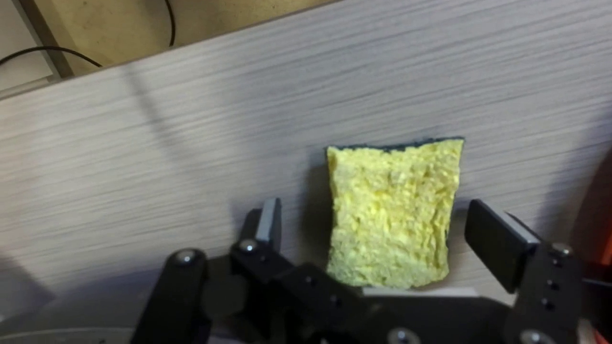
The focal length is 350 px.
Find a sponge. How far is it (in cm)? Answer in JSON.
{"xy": [394, 183], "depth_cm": 13.4}
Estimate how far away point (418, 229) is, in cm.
14.3
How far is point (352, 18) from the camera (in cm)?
12.4
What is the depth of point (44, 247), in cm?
17.6
